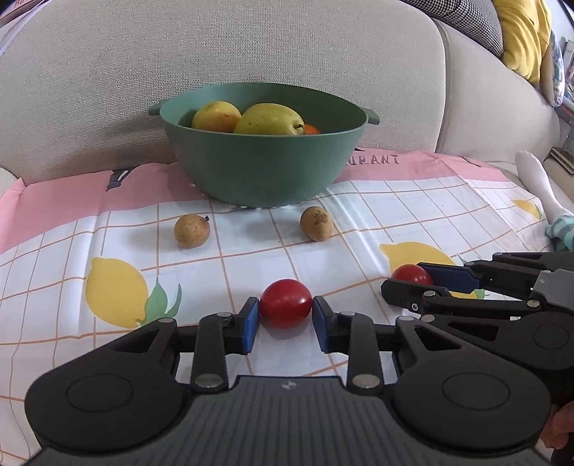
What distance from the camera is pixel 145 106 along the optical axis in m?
0.259

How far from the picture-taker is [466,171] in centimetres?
35.9

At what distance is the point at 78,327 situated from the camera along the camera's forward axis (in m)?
0.131

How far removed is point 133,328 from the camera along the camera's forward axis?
0.465 ft

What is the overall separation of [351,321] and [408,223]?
0.584 feet

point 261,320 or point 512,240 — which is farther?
point 512,240

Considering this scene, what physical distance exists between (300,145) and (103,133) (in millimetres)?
262

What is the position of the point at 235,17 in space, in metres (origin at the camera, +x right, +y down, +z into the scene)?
(-0.065, -0.275, 0.241)

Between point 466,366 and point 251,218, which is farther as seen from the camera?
point 251,218

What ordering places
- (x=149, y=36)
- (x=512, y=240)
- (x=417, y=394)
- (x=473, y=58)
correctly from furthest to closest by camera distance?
(x=473, y=58)
(x=512, y=240)
(x=149, y=36)
(x=417, y=394)

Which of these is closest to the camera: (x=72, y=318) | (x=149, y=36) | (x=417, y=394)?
(x=417, y=394)

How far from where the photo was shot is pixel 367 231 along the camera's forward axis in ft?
0.744

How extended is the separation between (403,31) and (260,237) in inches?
16.39

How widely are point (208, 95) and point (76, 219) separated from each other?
0.645ft

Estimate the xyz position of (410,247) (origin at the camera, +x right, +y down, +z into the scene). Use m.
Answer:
(0.109, 0.008, 0.220)

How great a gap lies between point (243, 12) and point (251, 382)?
370 millimetres

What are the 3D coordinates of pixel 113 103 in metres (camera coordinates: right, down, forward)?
(-0.211, -0.165, 0.241)

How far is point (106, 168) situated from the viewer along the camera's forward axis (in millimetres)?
278

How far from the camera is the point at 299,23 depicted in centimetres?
26.7

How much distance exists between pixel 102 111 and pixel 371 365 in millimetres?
360

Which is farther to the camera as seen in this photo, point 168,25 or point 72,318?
point 168,25

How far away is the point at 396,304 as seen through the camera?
0.168 metres

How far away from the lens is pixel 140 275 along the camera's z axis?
0.556ft
